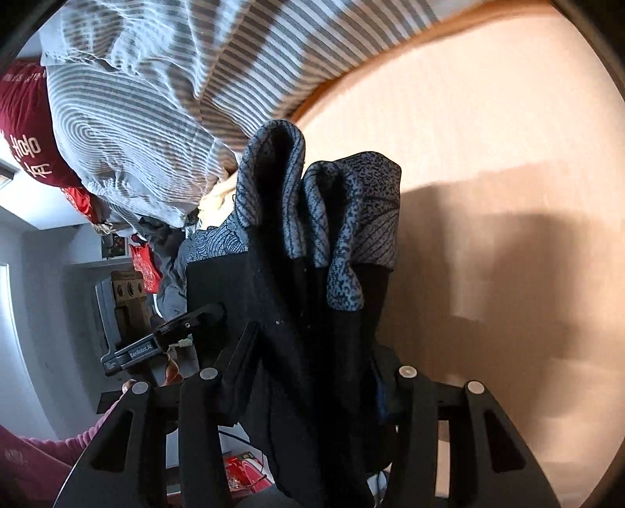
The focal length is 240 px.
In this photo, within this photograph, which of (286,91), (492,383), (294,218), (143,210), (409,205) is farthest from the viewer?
(143,210)

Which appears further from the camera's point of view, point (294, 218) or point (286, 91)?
point (286, 91)

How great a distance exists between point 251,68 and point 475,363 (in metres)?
0.381

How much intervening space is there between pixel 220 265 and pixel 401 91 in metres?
0.233

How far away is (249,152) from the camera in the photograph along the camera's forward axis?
0.083 m

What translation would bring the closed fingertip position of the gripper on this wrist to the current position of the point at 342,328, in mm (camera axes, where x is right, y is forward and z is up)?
(12, -48, 14)

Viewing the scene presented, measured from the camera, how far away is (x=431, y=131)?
161mm

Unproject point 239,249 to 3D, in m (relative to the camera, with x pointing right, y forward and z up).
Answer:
(-0.041, 0.148, 0.010)

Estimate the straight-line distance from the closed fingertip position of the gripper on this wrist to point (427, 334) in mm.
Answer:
107

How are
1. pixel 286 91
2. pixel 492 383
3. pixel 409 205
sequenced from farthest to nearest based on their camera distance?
pixel 286 91 > pixel 409 205 > pixel 492 383

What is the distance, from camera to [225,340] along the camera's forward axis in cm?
18.0

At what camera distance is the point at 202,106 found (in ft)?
0.913

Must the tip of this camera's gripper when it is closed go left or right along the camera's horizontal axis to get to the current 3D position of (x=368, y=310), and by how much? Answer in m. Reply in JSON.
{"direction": "right", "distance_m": 0.025}

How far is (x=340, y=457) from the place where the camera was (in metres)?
0.078

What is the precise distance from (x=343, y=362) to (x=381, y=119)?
229 millimetres

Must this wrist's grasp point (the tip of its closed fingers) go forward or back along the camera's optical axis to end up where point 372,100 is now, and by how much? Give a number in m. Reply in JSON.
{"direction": "forward", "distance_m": 0.078}

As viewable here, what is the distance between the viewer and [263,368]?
0.096 meters

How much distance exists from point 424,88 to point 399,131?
0.176 ft

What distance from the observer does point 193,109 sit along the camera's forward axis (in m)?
0.271

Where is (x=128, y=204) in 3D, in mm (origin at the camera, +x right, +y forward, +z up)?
(-635, 679, 218)

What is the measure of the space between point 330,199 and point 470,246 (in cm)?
12.0

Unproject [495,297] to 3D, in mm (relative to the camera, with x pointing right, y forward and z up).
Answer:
(133, 126, -23)

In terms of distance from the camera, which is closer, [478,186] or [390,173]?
[390,173]

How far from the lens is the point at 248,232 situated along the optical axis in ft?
0.281

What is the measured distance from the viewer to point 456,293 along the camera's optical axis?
151mm

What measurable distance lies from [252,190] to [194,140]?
38.9 centimetres

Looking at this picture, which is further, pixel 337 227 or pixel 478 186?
pixel 478 186
